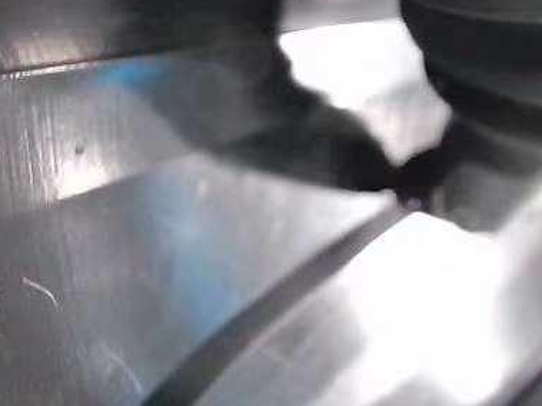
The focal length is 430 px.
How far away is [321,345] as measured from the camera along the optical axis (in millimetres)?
114

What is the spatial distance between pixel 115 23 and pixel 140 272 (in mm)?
46

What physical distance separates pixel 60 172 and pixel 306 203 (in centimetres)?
5.4

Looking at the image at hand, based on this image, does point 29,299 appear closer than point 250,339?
Yes

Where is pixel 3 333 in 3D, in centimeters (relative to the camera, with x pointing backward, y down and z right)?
(-7.2, 2.2, -4.5)

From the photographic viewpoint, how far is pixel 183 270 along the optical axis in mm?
90

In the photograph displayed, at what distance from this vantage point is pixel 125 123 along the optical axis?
77mm

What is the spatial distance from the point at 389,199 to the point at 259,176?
42 millimetres

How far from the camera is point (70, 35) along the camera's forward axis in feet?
0.20

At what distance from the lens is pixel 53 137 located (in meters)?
0.07

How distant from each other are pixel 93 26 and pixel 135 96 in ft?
0.06

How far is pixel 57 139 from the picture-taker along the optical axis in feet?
0.23

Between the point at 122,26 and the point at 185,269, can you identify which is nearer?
the point at 122,26

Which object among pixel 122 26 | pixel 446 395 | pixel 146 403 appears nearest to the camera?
pixel 122 26

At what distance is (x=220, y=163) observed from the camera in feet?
0.29

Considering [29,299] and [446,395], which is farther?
[446,395]

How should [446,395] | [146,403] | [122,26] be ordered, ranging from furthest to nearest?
[446,395] > [146,403] > [122,26]

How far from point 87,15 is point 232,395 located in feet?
0.27

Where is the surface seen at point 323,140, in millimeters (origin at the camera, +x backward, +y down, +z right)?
(-102, -15, 12)

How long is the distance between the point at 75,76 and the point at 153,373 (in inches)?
2.35

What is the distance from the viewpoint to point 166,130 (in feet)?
0.27

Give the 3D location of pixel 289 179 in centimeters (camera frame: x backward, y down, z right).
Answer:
(-9.9, -0.5, 0.4)

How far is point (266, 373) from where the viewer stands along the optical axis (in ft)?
0.35
